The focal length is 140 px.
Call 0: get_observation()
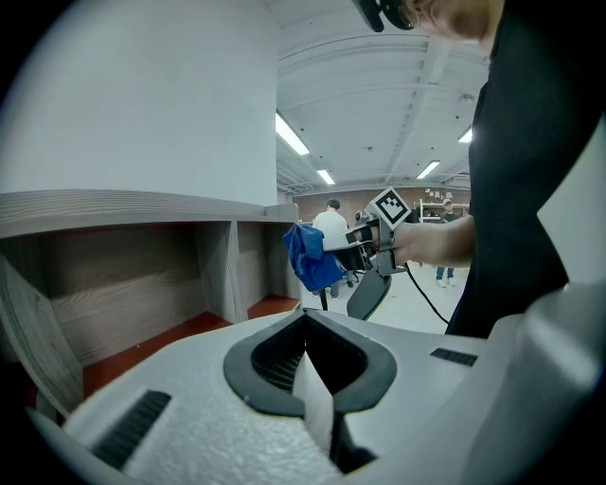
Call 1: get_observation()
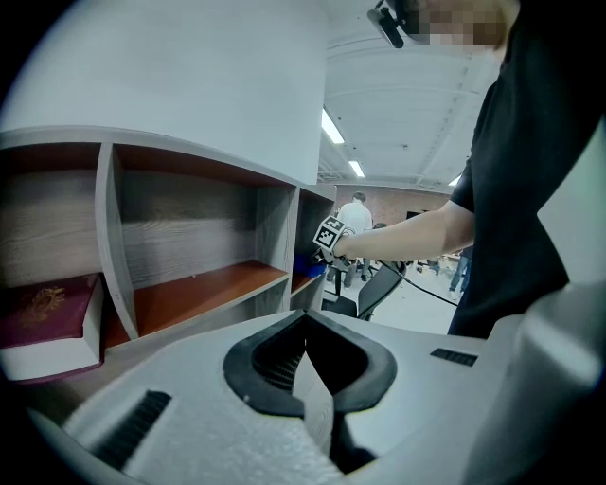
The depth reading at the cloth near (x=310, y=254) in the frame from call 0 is 22.8 cm.
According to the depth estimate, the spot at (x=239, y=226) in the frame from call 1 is 34.5 cm from the camera.
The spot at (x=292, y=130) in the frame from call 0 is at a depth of 158.5 cm.
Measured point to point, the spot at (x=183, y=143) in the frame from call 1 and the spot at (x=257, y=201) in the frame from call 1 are 26.3 cm apart.
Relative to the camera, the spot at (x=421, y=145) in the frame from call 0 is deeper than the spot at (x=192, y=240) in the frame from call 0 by 195.2 cm.
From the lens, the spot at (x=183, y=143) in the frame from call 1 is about 11.0 cm away.
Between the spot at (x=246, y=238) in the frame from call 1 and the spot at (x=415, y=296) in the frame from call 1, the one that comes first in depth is the spot at (x=246, y=238) in the frame from call 1.
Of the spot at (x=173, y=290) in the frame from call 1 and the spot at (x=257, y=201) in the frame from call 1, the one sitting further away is the spot at (x=257, y=201) in the frame from call 1.
